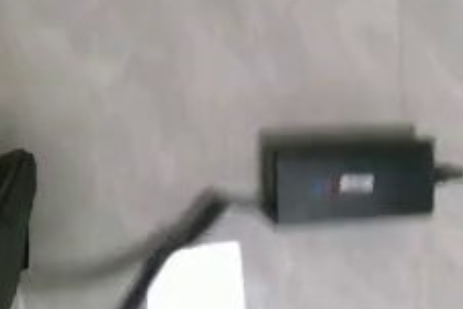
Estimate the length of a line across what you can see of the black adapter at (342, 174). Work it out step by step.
Actual size ≈ 21.2 cm
Endpoints: (262, 178), (432, 170)
Apparent size = √((432 - 262)² + (178 - 170)²) = 170 px
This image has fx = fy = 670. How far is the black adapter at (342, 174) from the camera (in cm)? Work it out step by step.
Depth = focal length × actual size / apparent size = 670 × 21.2 / 170 = 83.6 cm
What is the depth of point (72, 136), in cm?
76.5
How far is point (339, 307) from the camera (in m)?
0.874
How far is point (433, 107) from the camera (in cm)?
86.8
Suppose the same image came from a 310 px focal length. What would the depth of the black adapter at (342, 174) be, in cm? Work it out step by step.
Depth = focal length × actual size / apparent size = 310 × 21.2 / 170 = 38.7 cm
